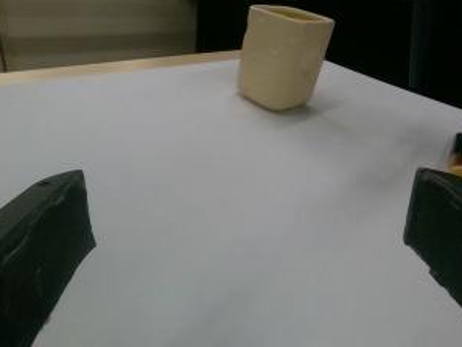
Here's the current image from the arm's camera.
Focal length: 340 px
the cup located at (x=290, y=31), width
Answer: 3.8 in
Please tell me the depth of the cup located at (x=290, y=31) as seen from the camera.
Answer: 14.2 in
